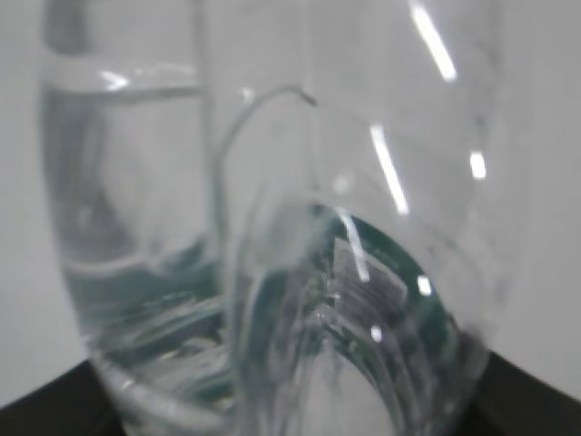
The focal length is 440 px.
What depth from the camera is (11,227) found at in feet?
0.76

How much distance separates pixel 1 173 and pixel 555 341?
1.009 ft

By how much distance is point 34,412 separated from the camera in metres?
0.06

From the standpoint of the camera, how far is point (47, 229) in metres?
0.25

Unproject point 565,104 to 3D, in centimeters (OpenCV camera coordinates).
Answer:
(16.0, -5.7, 26.4)

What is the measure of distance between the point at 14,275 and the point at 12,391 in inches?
2.35

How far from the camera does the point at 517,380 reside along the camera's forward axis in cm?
7.3

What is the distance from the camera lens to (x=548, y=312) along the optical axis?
0.25 metres

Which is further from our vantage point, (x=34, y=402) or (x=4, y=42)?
(x=4, y=42)

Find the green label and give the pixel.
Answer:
(409, 272)

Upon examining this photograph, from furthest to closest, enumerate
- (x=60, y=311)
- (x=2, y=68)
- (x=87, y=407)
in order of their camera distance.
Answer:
1. (x=60, y=311)
2. (x=2, y=68)
3. (x=87, y=407)

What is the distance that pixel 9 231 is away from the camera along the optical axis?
230mm

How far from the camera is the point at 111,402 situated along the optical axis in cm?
6.6

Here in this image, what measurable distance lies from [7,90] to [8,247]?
8.0 centimetres

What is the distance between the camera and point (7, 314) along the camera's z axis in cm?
22.8

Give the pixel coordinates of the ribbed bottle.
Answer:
[271,228]

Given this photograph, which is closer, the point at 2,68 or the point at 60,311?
the point at 2,68

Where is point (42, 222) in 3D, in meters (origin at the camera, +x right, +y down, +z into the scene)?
(-0.141, 0.012, 0.252)

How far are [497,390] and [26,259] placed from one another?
24.6cm
